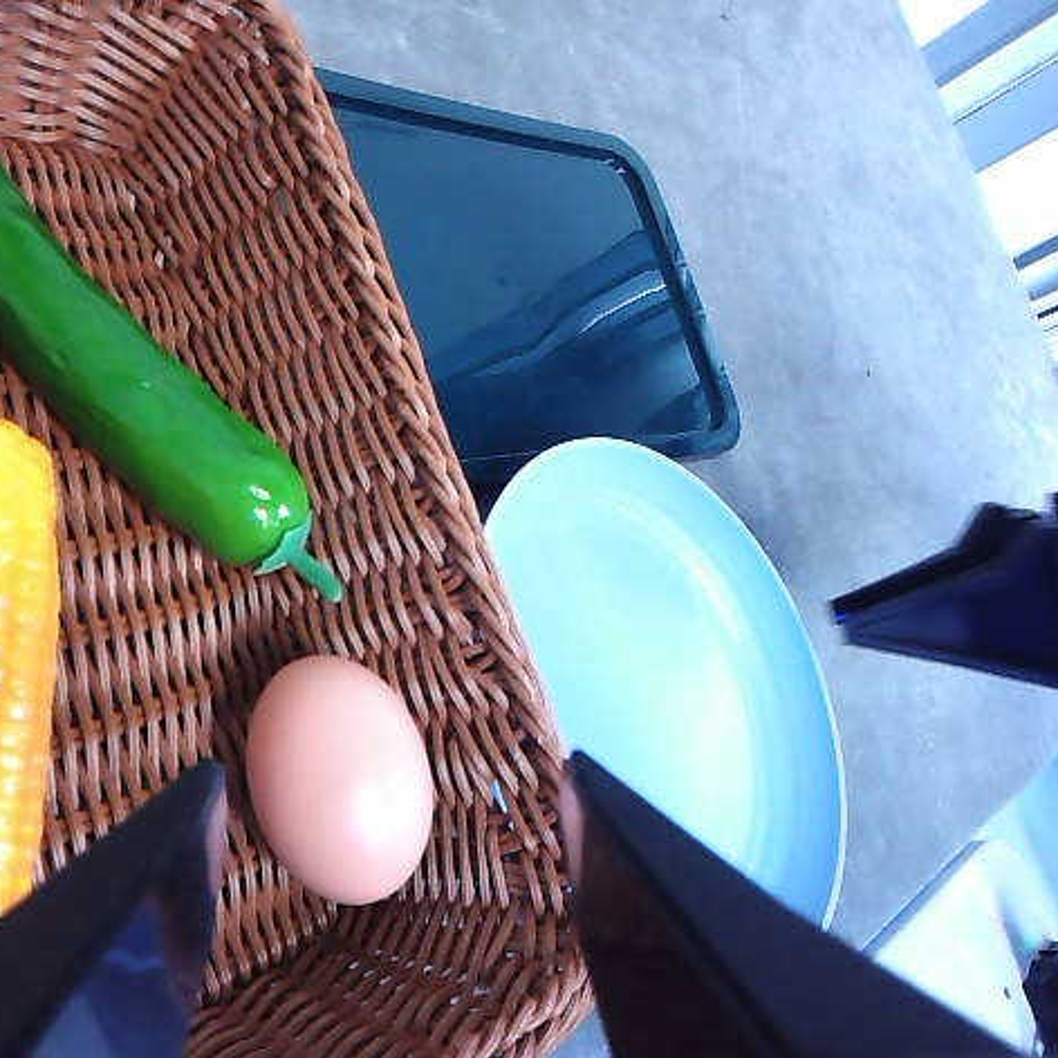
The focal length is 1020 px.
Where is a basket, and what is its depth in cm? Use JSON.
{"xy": [166, 133], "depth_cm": 29.8}
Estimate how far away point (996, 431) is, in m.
0.730
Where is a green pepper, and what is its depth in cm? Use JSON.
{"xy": [211, 471], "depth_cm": 24.7}
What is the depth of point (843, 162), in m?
0.713
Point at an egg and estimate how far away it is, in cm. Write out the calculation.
Position in the image: (337, 763)
Opposite edges: (308, 657), (370, 902)
Apparent size = sqrt((370 - 308)**2 + (902 - 657)**2) = 253 px
Actual size ~ 6.0 cm
Depth = focal length * actual size / apparent size = 1020 * 6.0 / 253 = 24.2 cm
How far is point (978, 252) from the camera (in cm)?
83.9
